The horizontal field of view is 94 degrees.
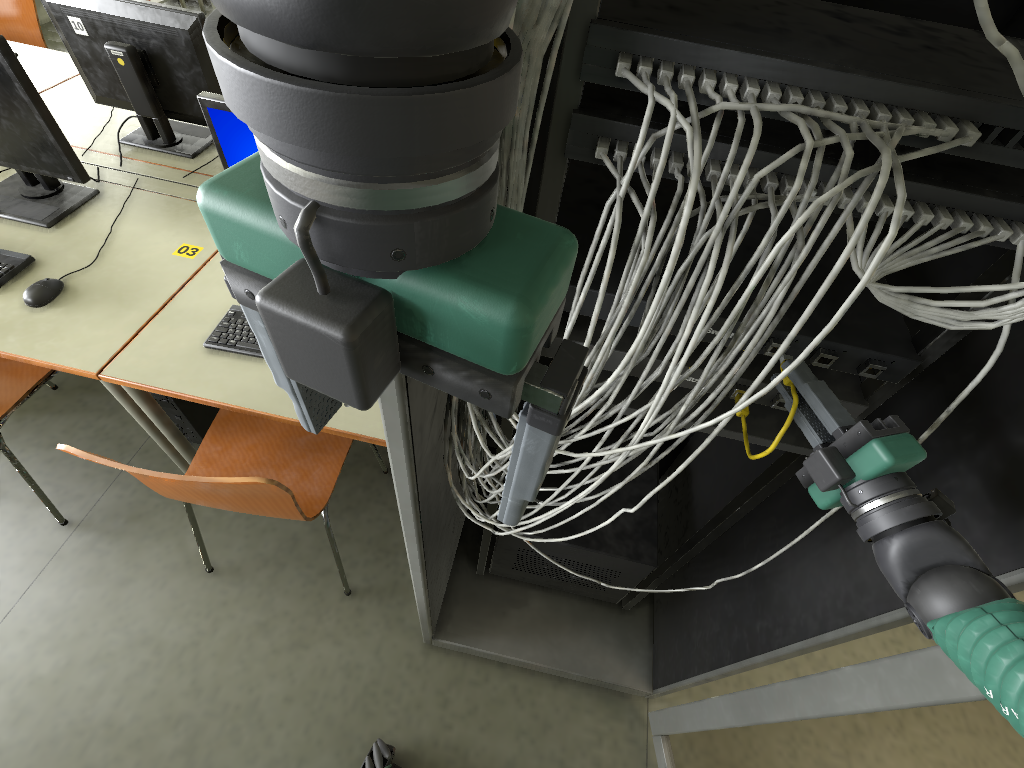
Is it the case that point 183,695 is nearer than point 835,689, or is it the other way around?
point 835,689

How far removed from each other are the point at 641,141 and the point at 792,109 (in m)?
0.12

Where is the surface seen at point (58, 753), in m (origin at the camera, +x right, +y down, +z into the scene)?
(-1.227, 1.000, 1.300)

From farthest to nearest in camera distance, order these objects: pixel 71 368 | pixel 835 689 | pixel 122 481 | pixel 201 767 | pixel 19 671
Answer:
pixel 122 481 > pixel 19 671 > pixel 201 767 > pixel 71 368 > pixel 835 689

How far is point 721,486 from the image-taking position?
130.3cm

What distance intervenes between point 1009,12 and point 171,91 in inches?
89.45

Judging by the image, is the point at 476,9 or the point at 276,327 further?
the point at 276,327

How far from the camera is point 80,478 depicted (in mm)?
1762

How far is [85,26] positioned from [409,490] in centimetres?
210.5

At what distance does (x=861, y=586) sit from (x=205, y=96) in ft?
5.53

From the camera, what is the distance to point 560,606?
1575 mm

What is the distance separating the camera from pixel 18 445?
1.81 metres

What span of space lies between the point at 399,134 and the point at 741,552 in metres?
1.25

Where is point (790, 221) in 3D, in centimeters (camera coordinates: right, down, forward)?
(43.8, -25.5, 75.6)

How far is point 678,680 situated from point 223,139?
186.3 cm

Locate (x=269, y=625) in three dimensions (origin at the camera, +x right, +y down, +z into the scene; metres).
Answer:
(-0.777, 0.773, 1.539)

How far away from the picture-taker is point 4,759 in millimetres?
1282

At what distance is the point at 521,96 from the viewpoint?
1.310ft

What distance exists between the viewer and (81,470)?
5.840 ft

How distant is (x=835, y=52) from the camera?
1.367 ft

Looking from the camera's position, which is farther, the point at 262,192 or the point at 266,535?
the point at 266,535

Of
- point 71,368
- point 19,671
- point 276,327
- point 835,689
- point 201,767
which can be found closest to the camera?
point 276,327

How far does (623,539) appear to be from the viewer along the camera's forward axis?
1321 mm
